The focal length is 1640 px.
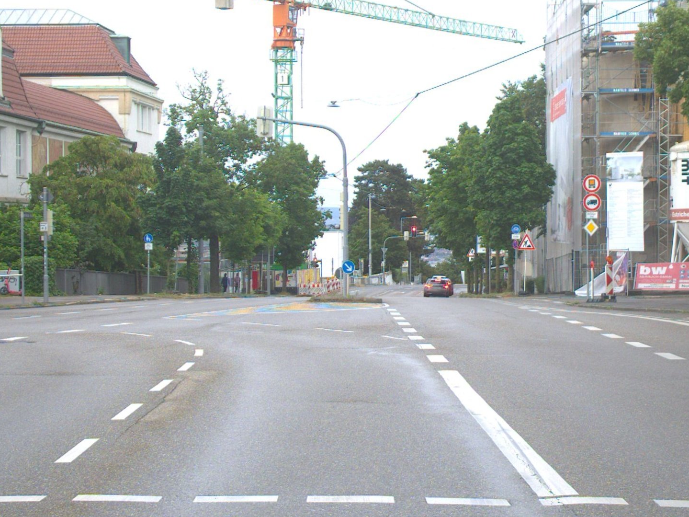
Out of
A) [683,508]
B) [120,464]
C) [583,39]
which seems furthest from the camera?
[583,39]

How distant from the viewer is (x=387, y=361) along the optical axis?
73.3ft

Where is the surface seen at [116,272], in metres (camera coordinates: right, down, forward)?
(-10.91, 0.67, 78.51)

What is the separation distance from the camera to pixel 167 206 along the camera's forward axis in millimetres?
77935

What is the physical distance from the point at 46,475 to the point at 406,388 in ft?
24.2

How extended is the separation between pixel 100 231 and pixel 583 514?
71332mm

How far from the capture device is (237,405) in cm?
1599

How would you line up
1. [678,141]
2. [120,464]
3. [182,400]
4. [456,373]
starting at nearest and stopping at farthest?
[120,464]
[182,400]
[456,373]
[678,141]

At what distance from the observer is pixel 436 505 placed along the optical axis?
971 centimetres

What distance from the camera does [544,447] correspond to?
1271cm

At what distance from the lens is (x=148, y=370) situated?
20791 millimetres

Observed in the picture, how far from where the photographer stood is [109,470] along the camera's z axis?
11.2 metres

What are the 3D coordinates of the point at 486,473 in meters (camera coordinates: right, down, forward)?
(0.97, 1.45, 11.16)

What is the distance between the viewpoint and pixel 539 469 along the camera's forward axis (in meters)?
11.6

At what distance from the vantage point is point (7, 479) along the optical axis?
35.6 feet

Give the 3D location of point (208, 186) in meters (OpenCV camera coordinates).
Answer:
(-6.52, -3.46, 79.19)

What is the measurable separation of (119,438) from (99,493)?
116 inches

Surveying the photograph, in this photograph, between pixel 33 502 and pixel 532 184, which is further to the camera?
pixel 532 184

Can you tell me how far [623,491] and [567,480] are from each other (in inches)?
23.9

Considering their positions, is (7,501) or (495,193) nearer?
(7,501)

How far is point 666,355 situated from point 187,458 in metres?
13.5

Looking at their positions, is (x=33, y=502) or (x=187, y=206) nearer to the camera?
(x=33, y=502)

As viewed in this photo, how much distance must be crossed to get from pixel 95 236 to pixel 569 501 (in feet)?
230
